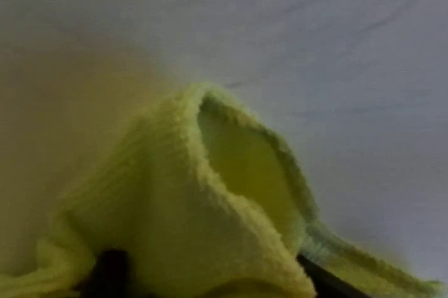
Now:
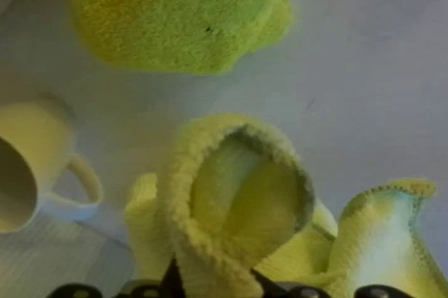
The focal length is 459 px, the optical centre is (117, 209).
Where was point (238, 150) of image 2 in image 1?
moved
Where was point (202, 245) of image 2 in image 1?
moved
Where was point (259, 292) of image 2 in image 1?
on the gripper
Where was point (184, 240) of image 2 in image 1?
moved
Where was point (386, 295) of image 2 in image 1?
on the gripper
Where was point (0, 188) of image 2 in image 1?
out of view
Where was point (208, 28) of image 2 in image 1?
out of view
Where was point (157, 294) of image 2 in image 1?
on the gripper
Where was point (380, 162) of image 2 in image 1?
out of view
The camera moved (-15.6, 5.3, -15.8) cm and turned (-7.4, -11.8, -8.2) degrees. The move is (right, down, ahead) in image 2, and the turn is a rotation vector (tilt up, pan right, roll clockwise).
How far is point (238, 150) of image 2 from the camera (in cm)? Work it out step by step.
In image 1: it moved, so can't triangulate
Depth by eye ~ 13.3 cm
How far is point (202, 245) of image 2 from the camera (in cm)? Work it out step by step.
In image 1: it moved, so can't triangulate
Depth by eye ~ 12.8 cm
